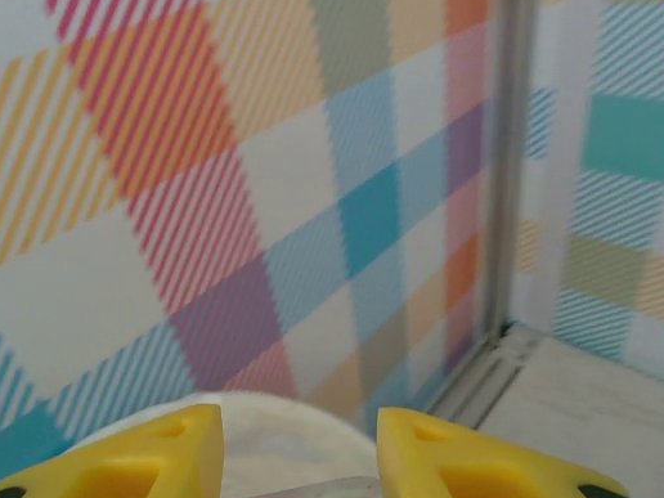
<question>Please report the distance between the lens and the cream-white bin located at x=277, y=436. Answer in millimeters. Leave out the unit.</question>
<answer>323</answer>
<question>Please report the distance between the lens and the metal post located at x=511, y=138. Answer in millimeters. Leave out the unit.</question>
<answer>611</answer>
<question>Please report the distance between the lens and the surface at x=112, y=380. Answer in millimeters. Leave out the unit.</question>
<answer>308</answer>
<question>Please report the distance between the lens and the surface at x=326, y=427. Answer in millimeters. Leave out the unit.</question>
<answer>297</answer>
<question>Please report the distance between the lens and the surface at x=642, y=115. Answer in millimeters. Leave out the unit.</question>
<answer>528</answer>
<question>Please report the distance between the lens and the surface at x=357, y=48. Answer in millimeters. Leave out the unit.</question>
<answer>391</answer>
